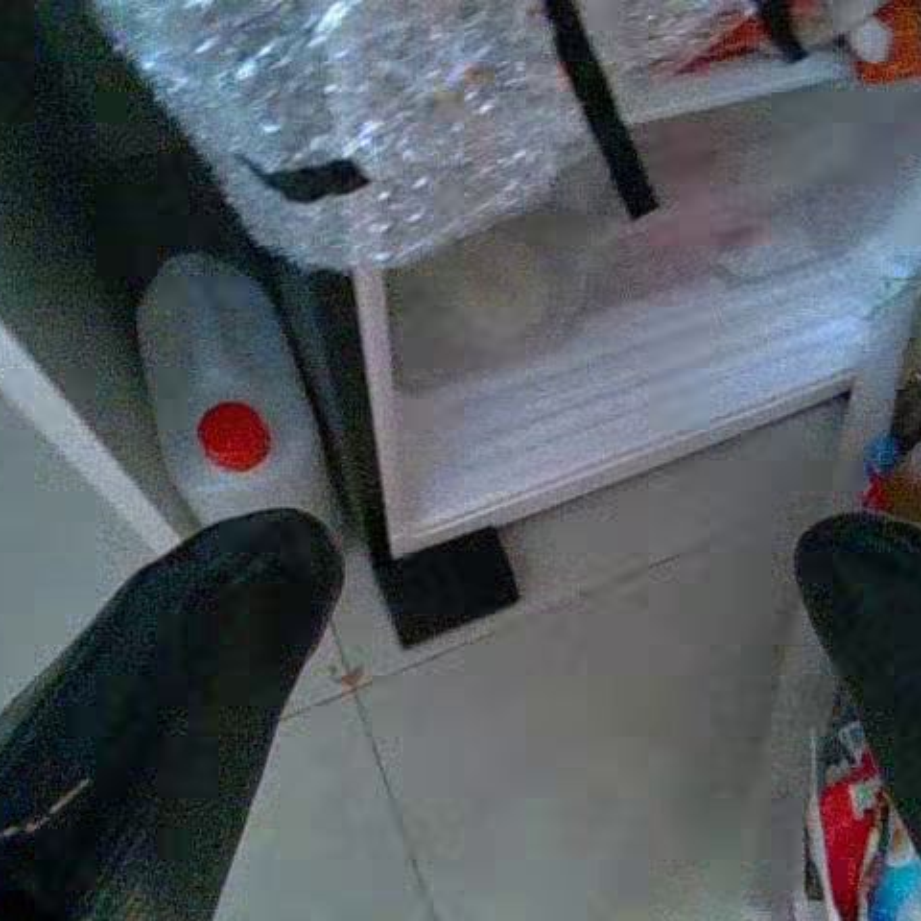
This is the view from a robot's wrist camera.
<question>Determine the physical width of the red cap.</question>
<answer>1.6 inches.</answer>
